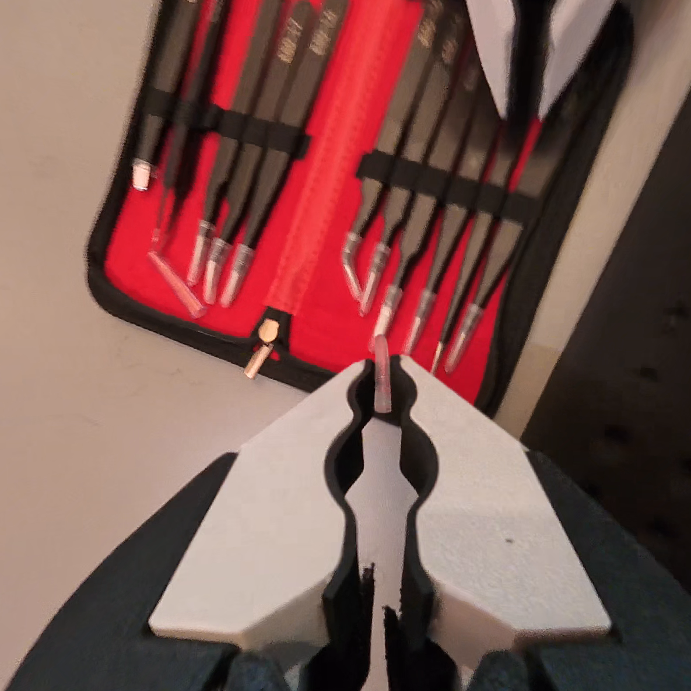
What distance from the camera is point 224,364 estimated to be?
0.683 ft

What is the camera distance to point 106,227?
221mm

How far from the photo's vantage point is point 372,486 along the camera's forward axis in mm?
182

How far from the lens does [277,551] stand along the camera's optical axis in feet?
0.233

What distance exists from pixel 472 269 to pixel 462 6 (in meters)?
0.097

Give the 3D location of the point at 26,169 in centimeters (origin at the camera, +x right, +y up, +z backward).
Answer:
(-14.8, 7.9, -25.0)

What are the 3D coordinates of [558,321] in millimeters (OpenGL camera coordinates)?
(81, 7, -172)

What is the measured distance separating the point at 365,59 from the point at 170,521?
18.8cm

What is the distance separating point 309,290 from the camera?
19.4 centimetres

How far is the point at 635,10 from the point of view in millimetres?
180

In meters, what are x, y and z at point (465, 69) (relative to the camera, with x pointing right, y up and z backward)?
(0.046, 0.099, -0.187)

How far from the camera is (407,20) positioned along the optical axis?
0.197 meters

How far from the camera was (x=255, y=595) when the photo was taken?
0.210ft

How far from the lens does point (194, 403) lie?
0.688 feet
